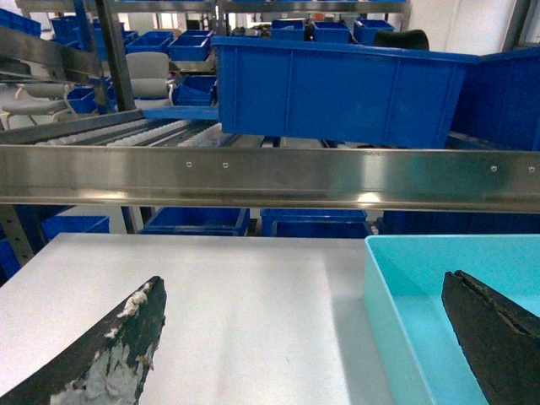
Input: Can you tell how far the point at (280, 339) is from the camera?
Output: 42.9 centimetres.
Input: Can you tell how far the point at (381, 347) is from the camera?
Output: 39.5 centimetres.
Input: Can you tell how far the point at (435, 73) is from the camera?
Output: 60.7 centimetres.
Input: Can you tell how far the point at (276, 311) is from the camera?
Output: 47.0 centimetres.
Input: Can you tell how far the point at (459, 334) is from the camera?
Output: 9.7 centimetres.
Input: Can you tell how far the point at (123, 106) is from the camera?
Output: 131.4 centimetres.
